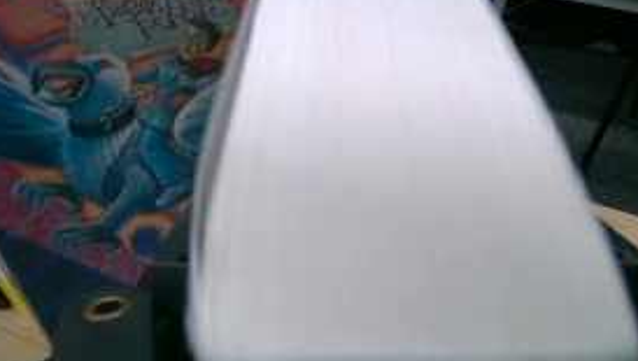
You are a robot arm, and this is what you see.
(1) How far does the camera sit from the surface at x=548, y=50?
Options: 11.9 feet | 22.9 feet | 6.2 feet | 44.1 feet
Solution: 6.2 feet
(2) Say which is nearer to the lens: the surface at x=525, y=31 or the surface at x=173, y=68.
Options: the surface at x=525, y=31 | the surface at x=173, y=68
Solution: the surface at x=173, y=68
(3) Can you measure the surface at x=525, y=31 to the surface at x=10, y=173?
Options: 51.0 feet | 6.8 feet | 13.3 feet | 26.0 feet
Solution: 6.8 feet
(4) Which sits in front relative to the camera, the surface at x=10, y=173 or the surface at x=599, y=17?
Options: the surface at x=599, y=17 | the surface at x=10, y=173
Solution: the surface at x=10, y=173
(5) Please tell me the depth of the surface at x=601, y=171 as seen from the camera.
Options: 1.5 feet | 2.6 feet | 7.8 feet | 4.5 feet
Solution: 4.5 feet
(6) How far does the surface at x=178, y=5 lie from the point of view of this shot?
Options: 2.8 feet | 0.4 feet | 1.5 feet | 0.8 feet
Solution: 0.8 feet
